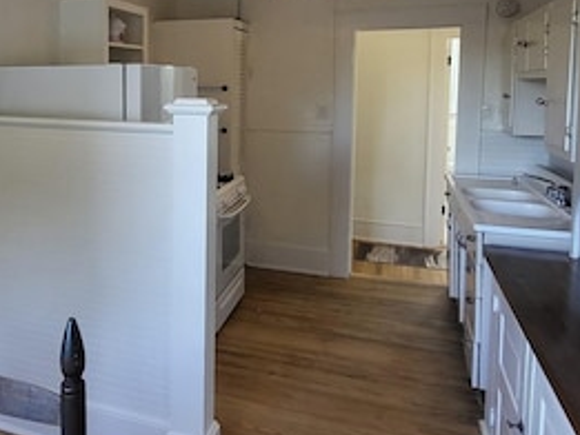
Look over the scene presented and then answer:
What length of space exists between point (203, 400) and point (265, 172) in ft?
9.04

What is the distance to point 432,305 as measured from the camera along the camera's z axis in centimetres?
446

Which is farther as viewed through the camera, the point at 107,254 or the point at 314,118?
the point at 314,118

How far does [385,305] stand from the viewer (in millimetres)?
4390

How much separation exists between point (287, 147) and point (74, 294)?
2.69m

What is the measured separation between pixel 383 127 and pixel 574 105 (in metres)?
3.33

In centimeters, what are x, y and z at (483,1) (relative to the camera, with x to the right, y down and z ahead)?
(131, -155, 423)

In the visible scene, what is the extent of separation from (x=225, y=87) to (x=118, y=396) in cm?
259

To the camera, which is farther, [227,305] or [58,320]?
[227,305]

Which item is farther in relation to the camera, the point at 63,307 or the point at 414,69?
the point at 414,69

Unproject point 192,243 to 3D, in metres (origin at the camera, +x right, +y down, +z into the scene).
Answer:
(-0.37, 0.08, 2.15)

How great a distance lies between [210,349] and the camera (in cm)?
234

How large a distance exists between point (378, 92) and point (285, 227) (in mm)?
1749

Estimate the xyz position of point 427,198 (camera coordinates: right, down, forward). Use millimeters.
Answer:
(1202, -239, 5879)

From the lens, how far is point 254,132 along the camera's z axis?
15.7 feet

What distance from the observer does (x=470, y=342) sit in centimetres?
328

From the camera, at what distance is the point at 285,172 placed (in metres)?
4.82

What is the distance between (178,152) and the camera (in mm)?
2071

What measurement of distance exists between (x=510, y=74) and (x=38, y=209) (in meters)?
3.18

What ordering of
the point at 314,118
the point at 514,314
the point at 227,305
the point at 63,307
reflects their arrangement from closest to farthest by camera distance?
the point at 514,314, the point at 63,307, the point at 227,305, the point at 314,118

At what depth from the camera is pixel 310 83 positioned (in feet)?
15.2

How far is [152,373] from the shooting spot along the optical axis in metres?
2.41

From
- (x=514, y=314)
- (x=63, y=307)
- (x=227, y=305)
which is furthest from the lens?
(x=227, y=305)
